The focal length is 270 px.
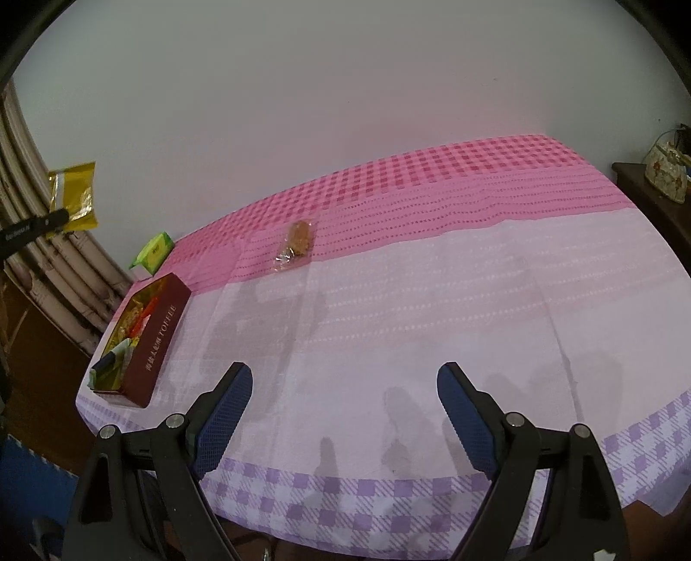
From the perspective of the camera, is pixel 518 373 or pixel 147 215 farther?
pixel 147 215

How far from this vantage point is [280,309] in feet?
0.99

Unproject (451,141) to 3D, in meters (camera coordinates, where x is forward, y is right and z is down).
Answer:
(0.443, 0.216, -0.306)

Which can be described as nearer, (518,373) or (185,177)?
(518,373)

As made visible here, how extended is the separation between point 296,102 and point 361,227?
319 mm

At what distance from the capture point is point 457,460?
0.14 meters

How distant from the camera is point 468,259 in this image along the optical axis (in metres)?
0.25

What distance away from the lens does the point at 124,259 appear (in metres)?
0.83

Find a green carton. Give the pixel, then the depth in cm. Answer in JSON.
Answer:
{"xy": [153, 253], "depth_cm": 61.1}

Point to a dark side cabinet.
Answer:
(648, 186)

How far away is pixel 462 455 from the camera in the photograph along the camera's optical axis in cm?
13.9

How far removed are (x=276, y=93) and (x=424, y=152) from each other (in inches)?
12.52

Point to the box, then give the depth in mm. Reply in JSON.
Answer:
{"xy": [147, 341], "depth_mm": 312}

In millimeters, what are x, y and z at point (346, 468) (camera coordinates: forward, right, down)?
(161, 1, 126)

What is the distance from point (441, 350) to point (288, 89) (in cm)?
52.1

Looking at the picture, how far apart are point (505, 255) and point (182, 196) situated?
0.75 m

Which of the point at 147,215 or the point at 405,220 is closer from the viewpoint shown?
the point at 405,220

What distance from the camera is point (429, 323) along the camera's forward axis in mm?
217

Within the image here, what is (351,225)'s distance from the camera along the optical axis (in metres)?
0.36

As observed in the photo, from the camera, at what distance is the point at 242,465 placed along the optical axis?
0.610 feet
